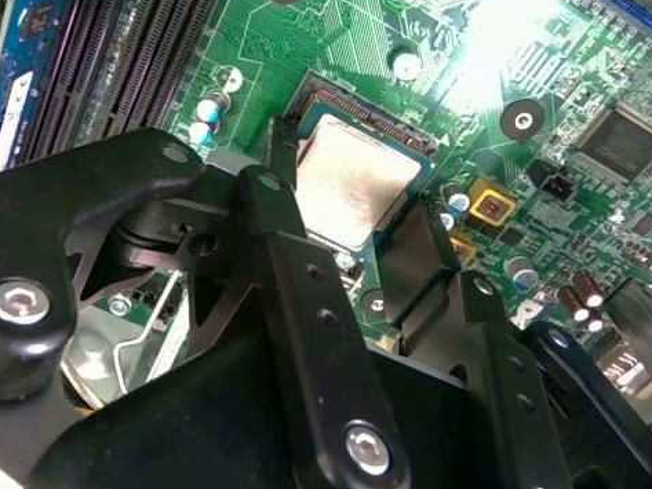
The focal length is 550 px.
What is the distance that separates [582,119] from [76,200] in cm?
13.4

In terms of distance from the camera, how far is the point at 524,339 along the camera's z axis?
0.123m

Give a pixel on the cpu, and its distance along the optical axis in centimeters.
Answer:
(354,182), 14.8 centimeters

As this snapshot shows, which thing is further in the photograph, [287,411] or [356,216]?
[356,216]

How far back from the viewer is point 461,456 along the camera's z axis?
8.0 centimetres

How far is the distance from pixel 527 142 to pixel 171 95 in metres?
0.100

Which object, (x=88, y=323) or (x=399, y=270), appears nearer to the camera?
(x=399, y=270)

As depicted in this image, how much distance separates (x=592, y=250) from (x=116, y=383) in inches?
6.90

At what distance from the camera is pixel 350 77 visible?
0.146m

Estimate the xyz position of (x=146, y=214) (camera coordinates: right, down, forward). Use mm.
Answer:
(-34, -6, 101)

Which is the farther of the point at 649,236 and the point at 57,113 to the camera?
the point at 649,236

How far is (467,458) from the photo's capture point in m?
0.081

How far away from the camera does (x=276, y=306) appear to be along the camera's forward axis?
81mm

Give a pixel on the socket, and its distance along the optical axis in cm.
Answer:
[382,115], 15.0 cm

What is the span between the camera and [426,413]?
0.278ft

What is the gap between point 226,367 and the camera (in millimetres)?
72

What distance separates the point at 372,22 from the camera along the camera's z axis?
0.138 meters

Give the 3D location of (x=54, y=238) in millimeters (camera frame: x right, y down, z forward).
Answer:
(-37, -1, 73)

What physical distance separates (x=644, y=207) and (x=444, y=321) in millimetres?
91
